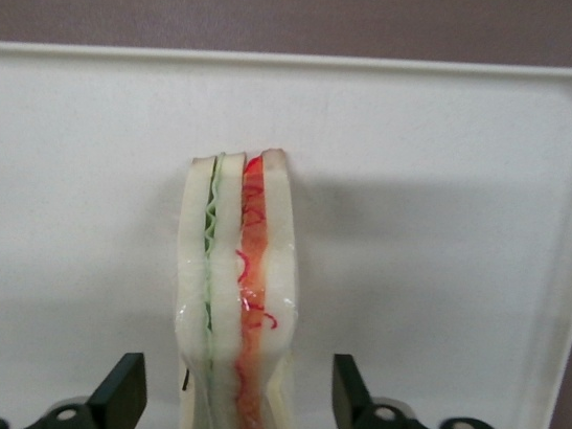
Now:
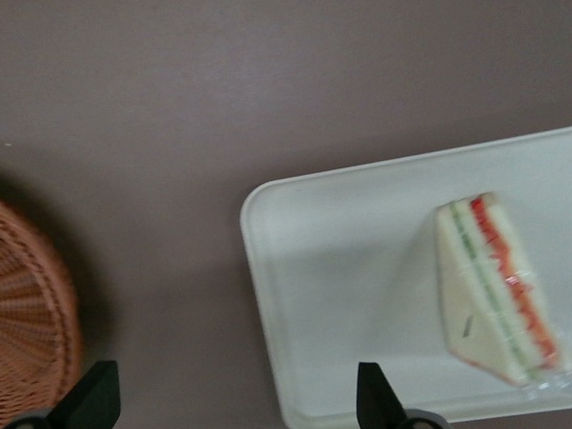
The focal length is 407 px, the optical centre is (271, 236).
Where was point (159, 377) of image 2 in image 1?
out of view
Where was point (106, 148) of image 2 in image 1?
out of view
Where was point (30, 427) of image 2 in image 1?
on the gripper
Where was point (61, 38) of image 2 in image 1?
out of view
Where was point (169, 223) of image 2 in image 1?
out of view
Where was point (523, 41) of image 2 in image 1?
out of view
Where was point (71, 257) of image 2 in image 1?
out of view
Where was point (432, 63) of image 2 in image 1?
out of view
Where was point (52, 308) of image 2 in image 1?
out of view
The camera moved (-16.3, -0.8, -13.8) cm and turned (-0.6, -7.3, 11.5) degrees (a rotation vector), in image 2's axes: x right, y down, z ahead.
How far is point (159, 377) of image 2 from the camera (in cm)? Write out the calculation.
Match in image 1: out of view, so can't triangulate
Depth by eye ≈ 41.0 cm
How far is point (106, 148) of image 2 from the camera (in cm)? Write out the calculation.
Match in image 1: out of view, so can't triangulate
Depth by eye ≈ 34.7 cm
